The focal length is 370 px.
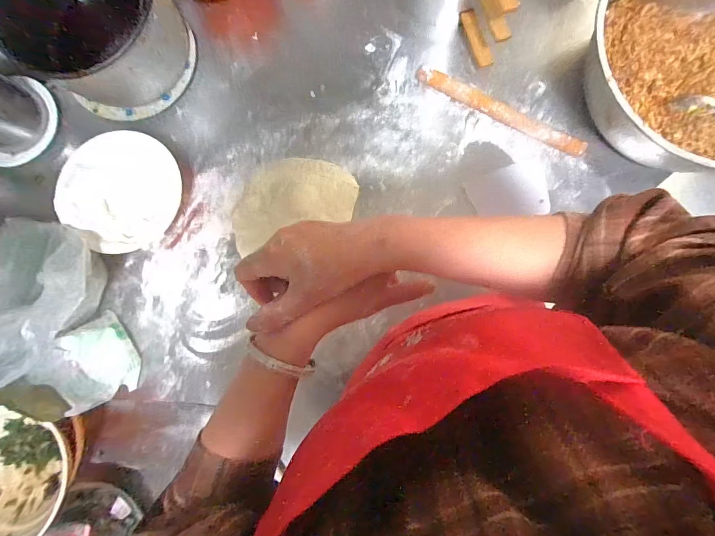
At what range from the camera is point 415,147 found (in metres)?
0.620

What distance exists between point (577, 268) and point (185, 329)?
0.590 m

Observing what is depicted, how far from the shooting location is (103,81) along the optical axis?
0.611 m

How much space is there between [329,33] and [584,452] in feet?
2.349

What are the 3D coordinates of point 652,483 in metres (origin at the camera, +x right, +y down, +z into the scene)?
(0.109, 0.079, 0.134)

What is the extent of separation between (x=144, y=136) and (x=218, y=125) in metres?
0.125

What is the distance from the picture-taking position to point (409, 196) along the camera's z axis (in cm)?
61.5

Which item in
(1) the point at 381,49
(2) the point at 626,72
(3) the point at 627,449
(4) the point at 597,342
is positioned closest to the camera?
(3) the point at 627,449

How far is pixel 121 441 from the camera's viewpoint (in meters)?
0.631

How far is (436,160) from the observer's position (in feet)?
2.012

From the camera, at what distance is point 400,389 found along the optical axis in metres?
0.216

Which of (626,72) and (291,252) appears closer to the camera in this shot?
(291,252)

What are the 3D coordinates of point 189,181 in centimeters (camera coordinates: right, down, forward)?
(-28.1, -14.9, 65.2)

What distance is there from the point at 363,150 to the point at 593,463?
56.4 cm

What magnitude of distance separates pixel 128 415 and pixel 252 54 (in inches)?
25.22

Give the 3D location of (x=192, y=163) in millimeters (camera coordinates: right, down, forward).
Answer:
(-278, -180, 657)

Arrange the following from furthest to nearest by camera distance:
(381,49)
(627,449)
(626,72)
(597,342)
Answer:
(381,49), (626,72), (597,342), (627,449)

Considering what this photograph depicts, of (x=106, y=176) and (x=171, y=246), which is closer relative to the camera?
(x=106, y=176)

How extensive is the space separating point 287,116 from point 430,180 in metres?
0.270

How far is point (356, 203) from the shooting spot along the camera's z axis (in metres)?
0.621

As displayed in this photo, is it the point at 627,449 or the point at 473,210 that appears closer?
the point at 627,449

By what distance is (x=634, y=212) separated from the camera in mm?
234

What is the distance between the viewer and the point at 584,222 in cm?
25.2
